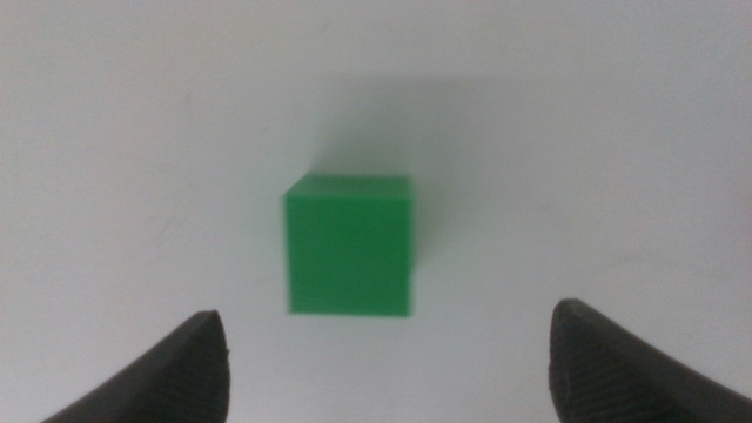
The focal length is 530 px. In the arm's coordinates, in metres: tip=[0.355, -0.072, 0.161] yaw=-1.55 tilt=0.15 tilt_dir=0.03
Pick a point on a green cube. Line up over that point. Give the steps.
Green cube: pixel (350, 246)
Where the gripper would land: (387, 246)
Error right in the picture ≈ -0.013 m
Error up in the picture ≈ 0.000 m
Picture right, in the arm's axes = (cos(yaw), sin(yaw)) = (cos(-1.55), sin(-1.55)) = (0.021, -1.000)
Picture up, in the arm's axes = (-sin(yaw), cos(yaw)) = (1.000, 0.021)
Move = error right × picture right + error up × picture up = -0.013 × (0.021, -1.000) + 0.000 × (1.000, 0.021) = (0.000, 0.013) m
Goal = tip + move = (0.355, -0.072) + (0.000, 0.013) = (0.355, -0.059) m
Distance to move = √(0.000² + 0.013²) = 0.013 m
Lined up already (within 0.02 m)? 0.013 < 0.02, so yes
